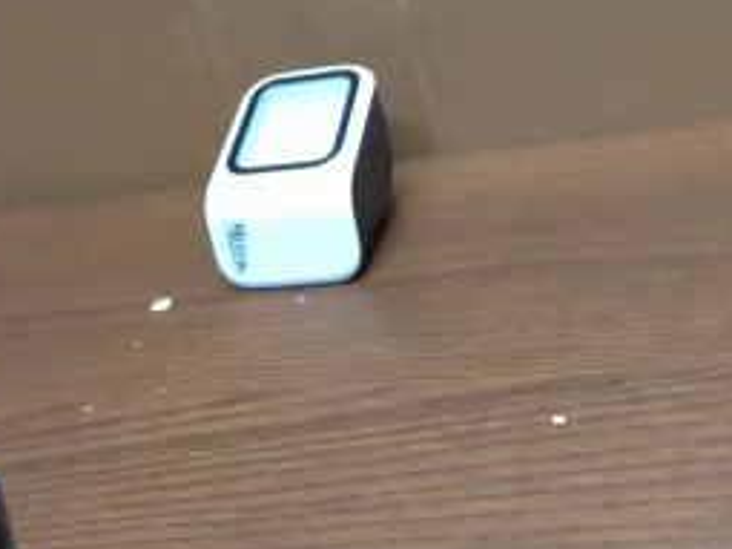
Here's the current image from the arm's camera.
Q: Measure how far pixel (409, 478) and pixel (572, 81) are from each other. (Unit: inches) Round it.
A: 13
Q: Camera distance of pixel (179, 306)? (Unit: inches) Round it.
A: 22
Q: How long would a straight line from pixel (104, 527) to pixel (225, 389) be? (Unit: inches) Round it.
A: 3
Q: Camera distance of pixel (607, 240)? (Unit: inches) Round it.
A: 20
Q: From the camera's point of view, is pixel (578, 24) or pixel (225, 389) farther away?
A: pixel (578, 24)
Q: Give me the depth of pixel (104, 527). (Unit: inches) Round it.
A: 16
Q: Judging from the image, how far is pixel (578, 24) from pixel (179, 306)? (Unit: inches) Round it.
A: 12
